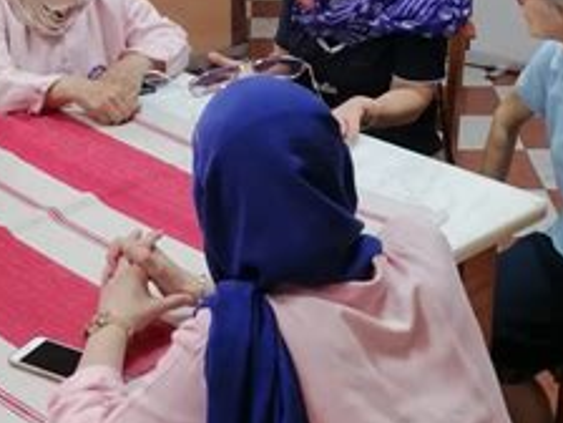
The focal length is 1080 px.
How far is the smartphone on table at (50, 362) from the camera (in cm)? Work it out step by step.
Edges: (15, 350), (74, 373)
Physical size ≈ 7.5 cm
Apparent size = sqrt((74 - 15)^2 + (373 - 350)^2) = 63 px
Distance = focal length * physical size / apparent size = 1080 * 7.5 / 63 = 128.6 cm
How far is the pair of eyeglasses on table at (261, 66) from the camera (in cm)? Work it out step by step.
Edges: (190, 79), (314, 80)
Physical size ≈ 24.6 cm
Apparent size = sqrt((314 - 190)^2 + (80 - 79)^2) = 124 px
Distance = focal length * physical size / apparent size = 1080 * 24.6 / 124 = 214.3 cm
